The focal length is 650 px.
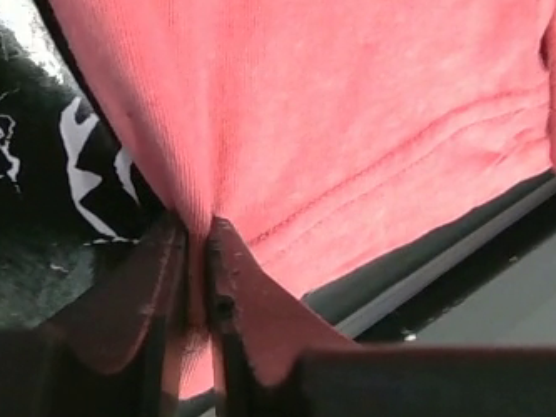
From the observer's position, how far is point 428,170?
0.190 meters

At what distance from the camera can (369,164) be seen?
0.176m

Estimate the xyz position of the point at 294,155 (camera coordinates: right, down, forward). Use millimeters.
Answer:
(4, -13, 159)

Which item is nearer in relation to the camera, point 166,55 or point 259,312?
point 259,312

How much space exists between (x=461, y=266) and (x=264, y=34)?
0.451 ft

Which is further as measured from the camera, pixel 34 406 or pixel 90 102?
pixel 90 102

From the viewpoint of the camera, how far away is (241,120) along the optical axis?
0.472 feet

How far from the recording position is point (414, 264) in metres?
0.228

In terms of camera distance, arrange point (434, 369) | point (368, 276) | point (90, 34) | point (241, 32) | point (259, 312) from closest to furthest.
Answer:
point (434, 369) < point (259, 312) < point (90, 34) < point (241, 32) < point (368, 276)

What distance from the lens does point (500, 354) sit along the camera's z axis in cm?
3.6

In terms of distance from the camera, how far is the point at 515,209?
24.9 centimetres

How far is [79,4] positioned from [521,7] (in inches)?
4.88

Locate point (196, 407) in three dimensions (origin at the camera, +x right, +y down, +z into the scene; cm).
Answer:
(-2.4, 5.7, 19.1)

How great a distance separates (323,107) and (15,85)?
72 mm

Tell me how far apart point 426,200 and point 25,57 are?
0.123 m

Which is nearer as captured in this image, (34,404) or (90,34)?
(34,404)

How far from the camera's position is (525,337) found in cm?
27.1

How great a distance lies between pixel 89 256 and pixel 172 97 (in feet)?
0.136

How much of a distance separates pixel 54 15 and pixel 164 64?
0.023 meters

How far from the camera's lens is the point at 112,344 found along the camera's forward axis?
0.077 meters

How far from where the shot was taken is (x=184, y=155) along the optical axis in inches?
5.29

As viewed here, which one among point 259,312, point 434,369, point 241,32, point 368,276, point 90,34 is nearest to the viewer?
point 434,369

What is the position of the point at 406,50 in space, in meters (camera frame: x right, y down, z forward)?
(0.032, -0.040, 0.165)
